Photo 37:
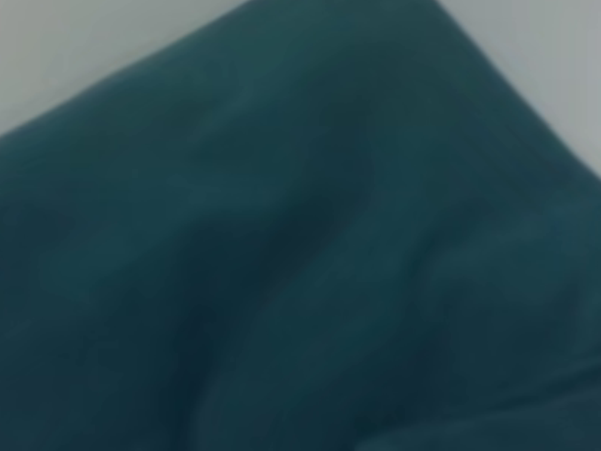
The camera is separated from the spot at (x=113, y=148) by 25.3 centimetres.
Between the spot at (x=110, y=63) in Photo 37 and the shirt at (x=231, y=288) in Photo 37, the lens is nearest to the shirt at (x=231, y=288) in Photo 37.
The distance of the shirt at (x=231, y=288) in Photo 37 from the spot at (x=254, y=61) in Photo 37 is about 7.7 centimetres.
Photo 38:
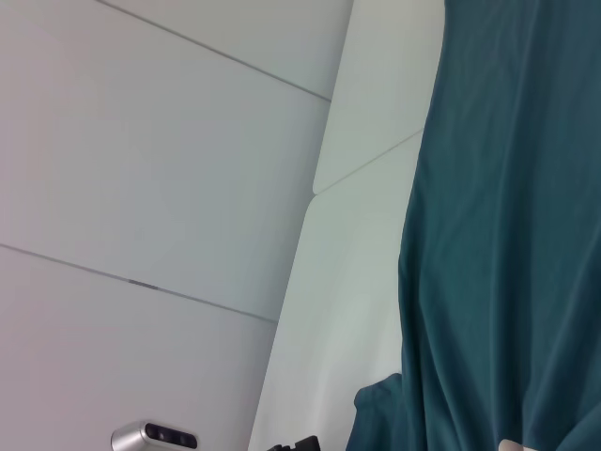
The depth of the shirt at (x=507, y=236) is 41.4 centimetres.
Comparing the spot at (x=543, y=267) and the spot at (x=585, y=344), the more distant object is the spot at (x=543, y=267).
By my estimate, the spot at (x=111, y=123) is 88.0 centimetres from the camera.
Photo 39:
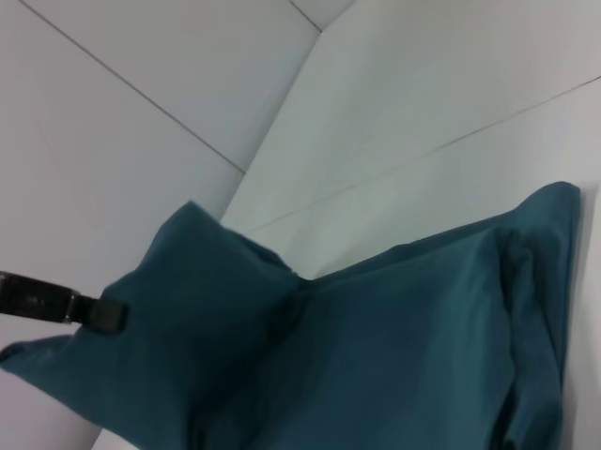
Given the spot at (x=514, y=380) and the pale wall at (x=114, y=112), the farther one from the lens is the pale wall at (x=114, y=112).
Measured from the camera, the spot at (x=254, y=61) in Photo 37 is 27.6 centimetres away.
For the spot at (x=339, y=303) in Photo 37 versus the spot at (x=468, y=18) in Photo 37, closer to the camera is the spot at (x=339, y=303) in Photo 37.
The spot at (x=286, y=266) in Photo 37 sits 24.6 centimetres from the camera.
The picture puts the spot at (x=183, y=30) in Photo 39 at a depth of 110.9 centimetres.
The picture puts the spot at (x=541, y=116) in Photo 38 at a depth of 43.4 centimetres.
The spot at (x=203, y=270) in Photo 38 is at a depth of 91.0 centimetres.
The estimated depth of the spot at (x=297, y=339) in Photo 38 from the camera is 77.0 centimetres.
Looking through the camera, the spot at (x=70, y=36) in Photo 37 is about 29.1 centimetres away.
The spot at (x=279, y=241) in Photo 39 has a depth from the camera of 74.3 centimetres.
